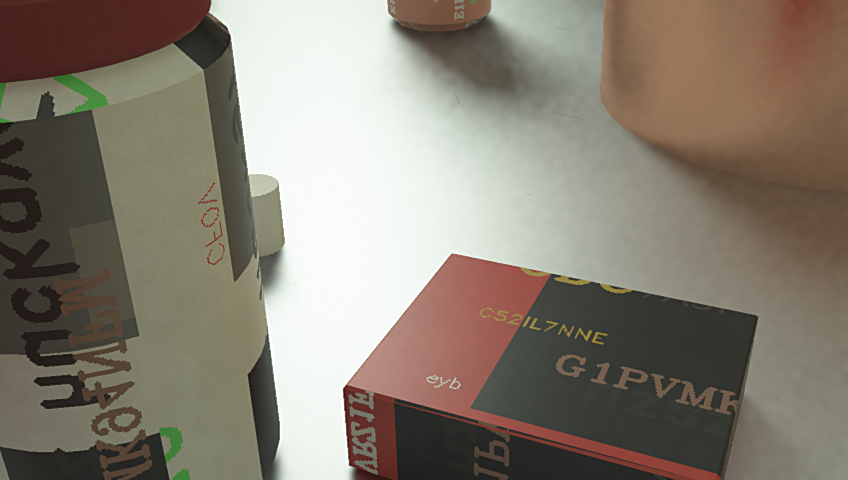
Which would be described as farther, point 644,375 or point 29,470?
point 644,375

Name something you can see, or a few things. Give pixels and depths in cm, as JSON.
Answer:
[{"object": "box", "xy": [548, 382], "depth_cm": 22.3}]

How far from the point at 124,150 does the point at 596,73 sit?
352mm

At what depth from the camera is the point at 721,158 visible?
37.7 centimetres

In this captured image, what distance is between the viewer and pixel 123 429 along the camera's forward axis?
0.621ft

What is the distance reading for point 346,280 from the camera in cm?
31.3

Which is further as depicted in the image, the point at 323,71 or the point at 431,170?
the point at 323,71

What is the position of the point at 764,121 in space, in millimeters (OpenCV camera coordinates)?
(130, -45, 359)

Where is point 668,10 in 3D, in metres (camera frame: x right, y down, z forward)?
(0.096, -0.090, 0.370)

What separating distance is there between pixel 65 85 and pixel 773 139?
0.281 meters

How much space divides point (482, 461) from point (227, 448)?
5.8 centimetres

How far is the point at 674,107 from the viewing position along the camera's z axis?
1.259ft

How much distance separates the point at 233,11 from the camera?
59.1 cm

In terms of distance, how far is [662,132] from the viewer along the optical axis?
394 millimetres

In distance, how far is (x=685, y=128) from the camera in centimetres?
38.3

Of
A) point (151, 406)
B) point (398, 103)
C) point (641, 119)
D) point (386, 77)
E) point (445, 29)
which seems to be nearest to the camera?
point (151, 406)

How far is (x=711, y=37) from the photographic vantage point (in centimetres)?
35.8
